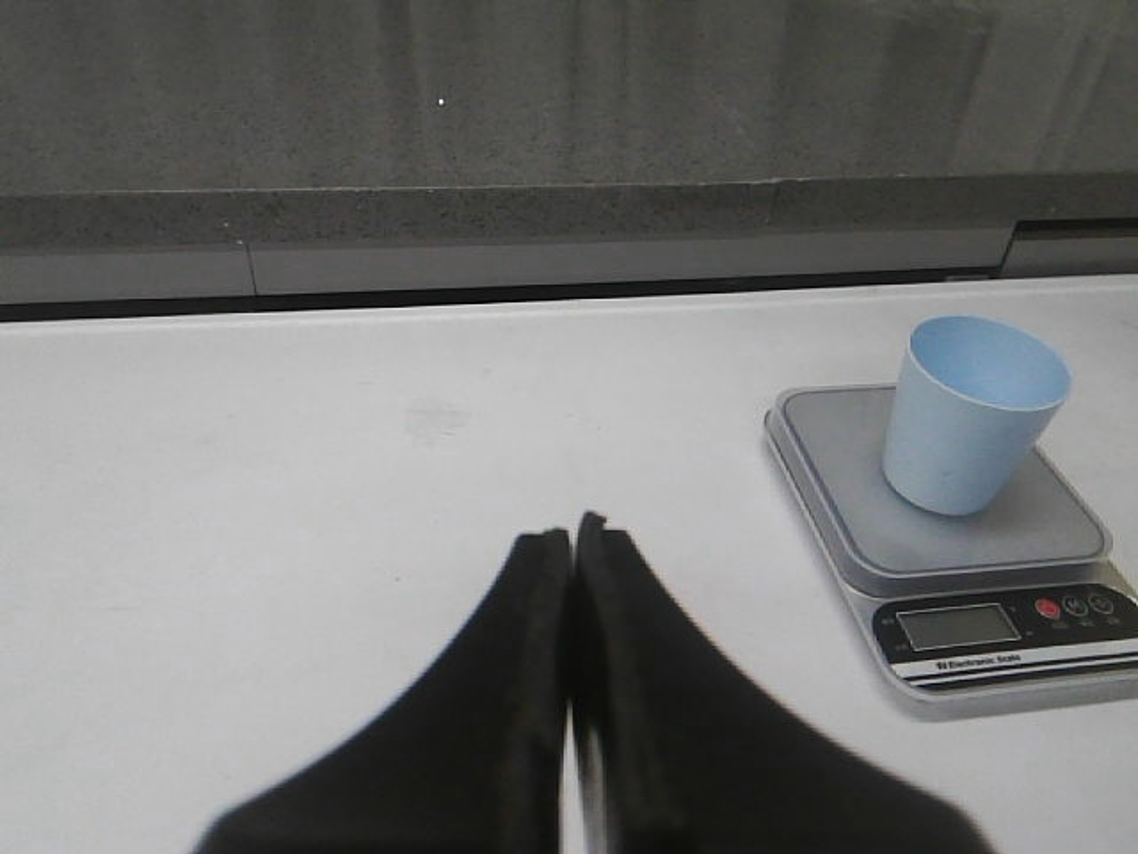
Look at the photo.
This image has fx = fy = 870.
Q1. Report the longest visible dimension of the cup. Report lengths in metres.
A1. 0.101 m

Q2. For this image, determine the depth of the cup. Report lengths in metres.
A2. 0.401 m

